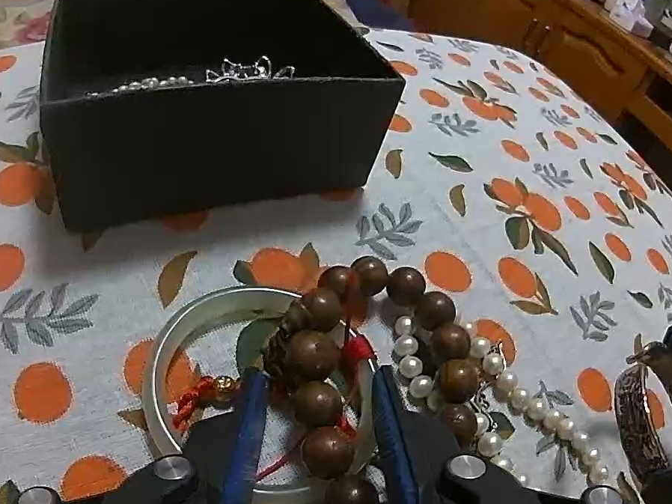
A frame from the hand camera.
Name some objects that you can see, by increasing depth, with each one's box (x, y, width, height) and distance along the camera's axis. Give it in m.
- white pearl necklace: [393, 314, 217, 171]; 0.142 m
- wooden cabinet: [531, 9, 114, 115]; 1.092 m

